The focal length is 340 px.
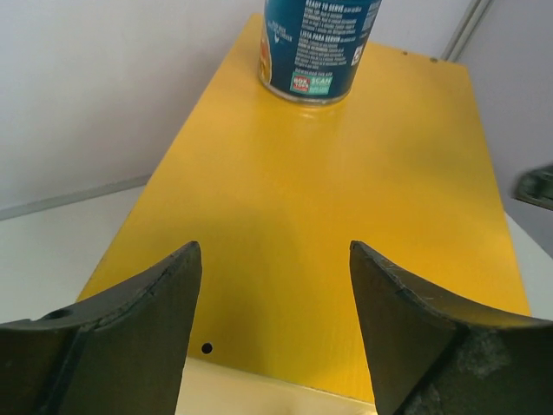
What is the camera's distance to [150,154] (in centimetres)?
62.9

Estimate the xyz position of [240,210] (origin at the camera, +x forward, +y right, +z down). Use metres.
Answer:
(0.207, -0.022, 0.002)

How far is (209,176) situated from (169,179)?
25 millimetres

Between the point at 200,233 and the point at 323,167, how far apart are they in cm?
9.9

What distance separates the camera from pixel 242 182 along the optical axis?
0.723 ft

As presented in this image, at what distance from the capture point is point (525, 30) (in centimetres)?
64.3

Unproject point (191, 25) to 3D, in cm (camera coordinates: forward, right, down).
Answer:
(47.9, -12.1, -25.9)

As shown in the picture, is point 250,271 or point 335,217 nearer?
point 250,271

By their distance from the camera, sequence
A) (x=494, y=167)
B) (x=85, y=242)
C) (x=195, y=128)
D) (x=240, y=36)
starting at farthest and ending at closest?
(x=494, y=167) > (x=85, y=242) > (x=240, y=36) > (x=195, y=128)

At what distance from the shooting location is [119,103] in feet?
1.717

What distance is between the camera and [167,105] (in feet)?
1.849

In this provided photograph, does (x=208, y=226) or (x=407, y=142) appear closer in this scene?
(x=208, y=226)

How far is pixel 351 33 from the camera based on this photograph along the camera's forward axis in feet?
0.767

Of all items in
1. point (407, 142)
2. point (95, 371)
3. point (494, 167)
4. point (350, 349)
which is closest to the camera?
point (95, 371)

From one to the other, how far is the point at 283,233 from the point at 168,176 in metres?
0.082

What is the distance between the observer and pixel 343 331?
0.170 meters

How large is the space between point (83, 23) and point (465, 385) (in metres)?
0.523

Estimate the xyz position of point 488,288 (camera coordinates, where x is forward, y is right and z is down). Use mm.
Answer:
(196, 125, 48)

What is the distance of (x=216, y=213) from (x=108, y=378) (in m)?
0.138

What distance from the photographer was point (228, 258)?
18.7 cm

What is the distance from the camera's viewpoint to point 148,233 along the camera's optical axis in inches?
7.46

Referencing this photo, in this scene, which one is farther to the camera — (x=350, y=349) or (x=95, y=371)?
(x=350, y=349)

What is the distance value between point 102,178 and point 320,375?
1.939 ft
